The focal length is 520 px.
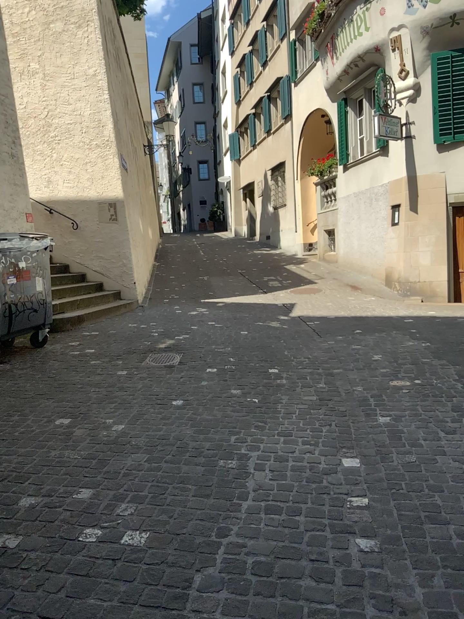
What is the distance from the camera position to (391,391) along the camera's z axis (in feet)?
13.3

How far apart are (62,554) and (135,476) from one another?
0.67 metres

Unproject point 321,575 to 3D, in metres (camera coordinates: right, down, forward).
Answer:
(0.34, 1.01, 1.96)

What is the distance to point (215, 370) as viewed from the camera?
195 inches

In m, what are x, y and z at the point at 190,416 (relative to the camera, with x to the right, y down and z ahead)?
(-0.30, 0.77, 3.67)

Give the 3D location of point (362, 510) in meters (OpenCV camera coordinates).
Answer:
(0.60, 0.93, 2.38)

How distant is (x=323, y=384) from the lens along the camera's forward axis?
4383 millimetres

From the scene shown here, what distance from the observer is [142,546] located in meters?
2.16

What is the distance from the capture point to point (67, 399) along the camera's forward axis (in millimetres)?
4098

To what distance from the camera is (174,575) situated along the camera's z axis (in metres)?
1.98

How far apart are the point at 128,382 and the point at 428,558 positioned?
3.03 metres

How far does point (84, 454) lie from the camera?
3047mm

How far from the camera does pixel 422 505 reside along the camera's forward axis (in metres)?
2.40

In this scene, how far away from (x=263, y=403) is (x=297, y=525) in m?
1.65

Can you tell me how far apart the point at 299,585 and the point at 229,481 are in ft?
2.75

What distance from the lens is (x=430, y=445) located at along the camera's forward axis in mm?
3006

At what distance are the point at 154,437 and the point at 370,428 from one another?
54.6 inches
